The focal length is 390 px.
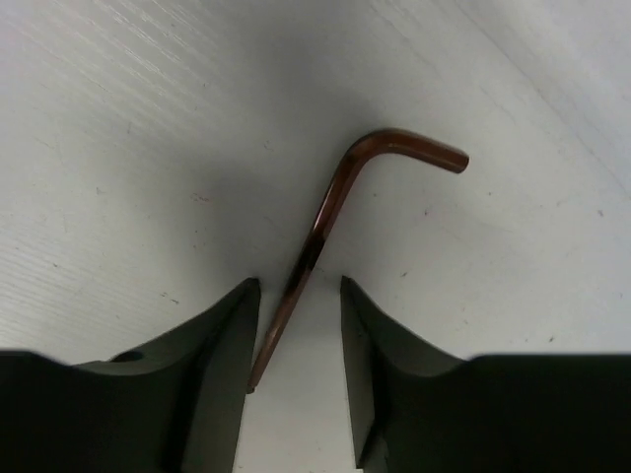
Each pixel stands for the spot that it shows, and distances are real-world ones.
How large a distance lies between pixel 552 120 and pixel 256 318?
4.41 inches

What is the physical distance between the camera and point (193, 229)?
13.1 centimetres

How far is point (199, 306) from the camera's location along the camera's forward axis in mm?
155

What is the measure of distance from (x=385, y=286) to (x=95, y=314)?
0.12 metres

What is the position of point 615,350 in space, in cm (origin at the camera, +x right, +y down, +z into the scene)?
(13.6, 4.9, 17.3)

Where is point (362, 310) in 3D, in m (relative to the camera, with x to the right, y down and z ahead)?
(0.013, 0.019, 0.107)

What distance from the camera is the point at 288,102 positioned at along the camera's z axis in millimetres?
103

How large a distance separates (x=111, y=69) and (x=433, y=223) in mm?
104

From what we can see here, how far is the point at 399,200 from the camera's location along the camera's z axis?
12.3cm

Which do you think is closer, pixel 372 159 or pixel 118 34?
pixel 118 34

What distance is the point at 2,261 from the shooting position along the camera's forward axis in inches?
5.53

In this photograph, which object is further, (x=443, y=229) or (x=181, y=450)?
(x=443, y=229)

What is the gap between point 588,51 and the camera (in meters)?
0.10

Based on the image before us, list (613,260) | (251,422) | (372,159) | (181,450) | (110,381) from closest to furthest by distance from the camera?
1. (110,381)
2. (181,450)
3. (372,159)
4. (613,260)
5. (251,422)

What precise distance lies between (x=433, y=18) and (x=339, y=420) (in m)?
0.20

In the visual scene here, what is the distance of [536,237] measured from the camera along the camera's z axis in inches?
5.22

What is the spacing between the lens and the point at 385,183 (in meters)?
0.12

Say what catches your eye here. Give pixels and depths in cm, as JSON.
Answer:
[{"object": "thin dark L-shaped hex key", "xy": [336, 197], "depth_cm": 12.0}]
